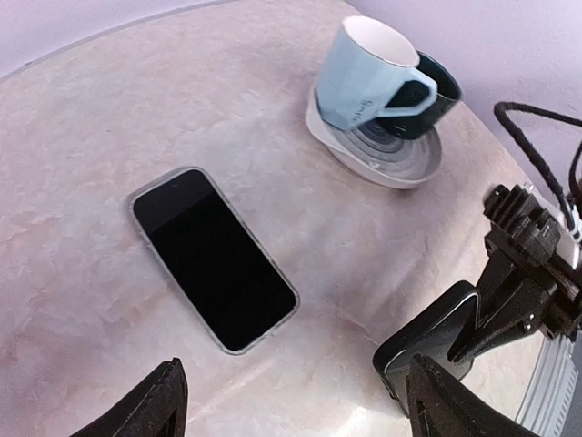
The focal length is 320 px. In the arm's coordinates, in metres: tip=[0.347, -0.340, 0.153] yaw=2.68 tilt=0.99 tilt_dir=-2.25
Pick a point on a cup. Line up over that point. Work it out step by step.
Cup: pixel (368, 76)
Where the gripper would land: (233, 377)
Gap right in the picture ≈ 0.088 m
Gap up in the picture ≈ 0.238 m
Picture right, in the arm's axes = (cos(yaw), sin(yaw)) = (cos(2.68), sin(2.68)) = (-0.895, 0.445)
Picture up, in the arm's axes = (-sin(yaw), cos(yaw)) = (-0.445, -0.895)
Move = gap right × picture right + gap up × picture up = 0.088 × (-0.895, 0.445) + 0.238 × (-0.445, -0.895) = (-0.185, -0.174) m
New position = tip + move = (0.347, -0.340) + (-0.185, -0.174) = (0.162, -0.514) m
Distance to move = √((-0.185)² + (-0.174)²) = 0.254 m
Already lined up (within 0.02 m)? 0.254 ≥ 0.02, so no
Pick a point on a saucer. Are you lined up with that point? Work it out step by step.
Saucer: pixel (400, 164)
Where the gripper would land: (233, 377)
Gap right in the picture ≈ 0.178 m
Gap up in the picture ≈ 0.225 m
Picture right, in the arm's axes = (cos(yaw), sin(yaw)) = (cos(2.68), sin(2.68)) = (-0.895, 0.445)
Picture up, in the arm's axes = (-sin(yaw), cos(yaw)) = (-0.445, -0.895)
Move = gap right × picture right + gap up × picture up = 0.178 × (-0.895, 0.445) + 0.225 × (-0.445, -0.895) = (-0.259, -0.122) m
New position = tip + move = (0.347, -0.340) + (-0.259, -0.122) = (0.088, -0.462) m
Distance to move = √((-0.259)² + (-0.122)²) = 0.286 m
Lined up (within 0.02 m)? 0.286 ≥ 0.02, so no
